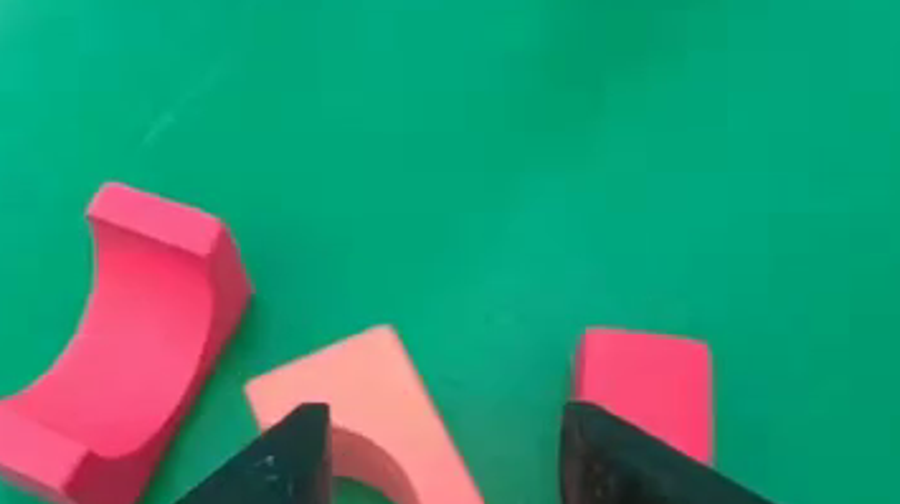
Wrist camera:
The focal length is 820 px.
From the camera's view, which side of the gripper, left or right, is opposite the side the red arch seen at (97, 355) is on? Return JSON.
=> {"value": "right"}
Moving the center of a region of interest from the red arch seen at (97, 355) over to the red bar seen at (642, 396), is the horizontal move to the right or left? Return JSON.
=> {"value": "right"}
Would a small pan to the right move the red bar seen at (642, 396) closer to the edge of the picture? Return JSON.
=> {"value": "no"}
